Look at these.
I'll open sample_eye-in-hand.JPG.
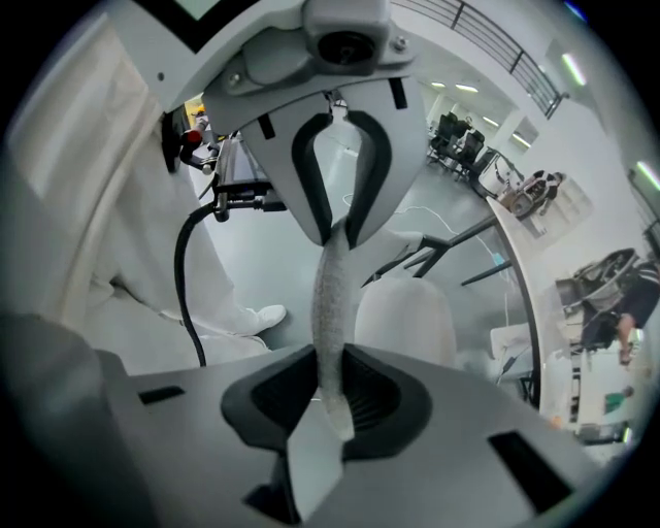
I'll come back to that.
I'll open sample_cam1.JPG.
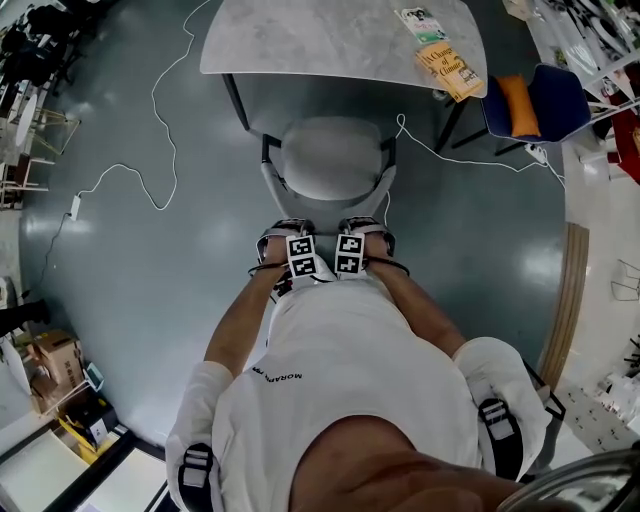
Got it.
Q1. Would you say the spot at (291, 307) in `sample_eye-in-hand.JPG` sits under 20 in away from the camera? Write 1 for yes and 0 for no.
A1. 0

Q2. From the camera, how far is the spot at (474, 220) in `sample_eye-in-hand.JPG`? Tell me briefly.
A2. I'd say 71.8 in.

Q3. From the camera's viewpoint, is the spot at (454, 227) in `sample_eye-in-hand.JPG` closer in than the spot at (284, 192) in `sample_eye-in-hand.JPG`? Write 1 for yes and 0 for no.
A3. 0

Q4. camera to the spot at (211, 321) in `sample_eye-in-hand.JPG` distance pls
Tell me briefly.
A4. Its depth is about 15.3 in.

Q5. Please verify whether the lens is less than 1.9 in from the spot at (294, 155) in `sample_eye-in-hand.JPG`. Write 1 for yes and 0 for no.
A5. 0

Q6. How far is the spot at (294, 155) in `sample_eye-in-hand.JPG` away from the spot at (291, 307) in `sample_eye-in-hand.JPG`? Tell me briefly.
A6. Around 34.0 in, point to point.

